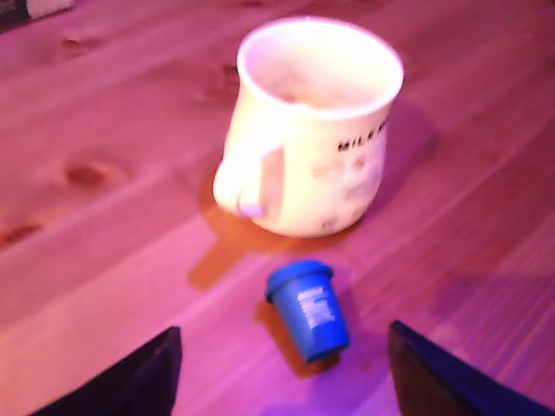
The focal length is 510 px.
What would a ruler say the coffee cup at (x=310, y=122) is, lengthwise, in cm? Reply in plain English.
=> In real life, the coffee cup at (x=310, y=122) is about 11.9 centimetres long.
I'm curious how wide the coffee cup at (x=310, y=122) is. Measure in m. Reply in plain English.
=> The width of the coffee cup at (x=310, y=122) is 0.081 metres.
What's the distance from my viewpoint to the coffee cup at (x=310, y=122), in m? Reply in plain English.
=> The range from the camera to the coffee cup at (x=310, y=122) is 0.229 metres.
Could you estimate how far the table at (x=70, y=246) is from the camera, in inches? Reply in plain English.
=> The camera sees the table at (x=70, y=246) at a depth of 11.0 inches.
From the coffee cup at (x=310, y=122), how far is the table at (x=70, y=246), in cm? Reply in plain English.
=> The actual distance between the coffee cup at (x=310, y=122) and the table at (x=70, y=246) is close to 14.8 centimetres.
